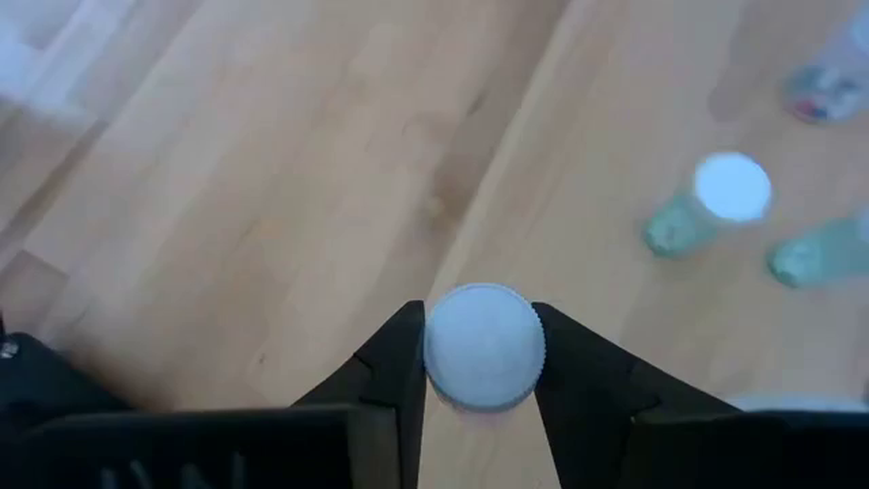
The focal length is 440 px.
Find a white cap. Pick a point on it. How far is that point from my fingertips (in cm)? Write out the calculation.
Where the fingertips would meet: at (479, 326), depth: about 11.0 cm
White cap: at (484, 345), depth: about 9.3 cm
Ahead = object depth - fingertip depth = 9.3 - 11.0 = -1.7 cm
Right of the fingertips: about 0.0 cm
Down from the fingertips: about 0.1 cm
Total distance = sqrt(ahead^2 + right^2 + down^2) = sqrt((-1.7)^2 + 0.0^2 + 0.1^2) = 1.7 cm
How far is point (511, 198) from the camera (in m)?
0.234
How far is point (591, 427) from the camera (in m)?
0.069
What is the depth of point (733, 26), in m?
0.248
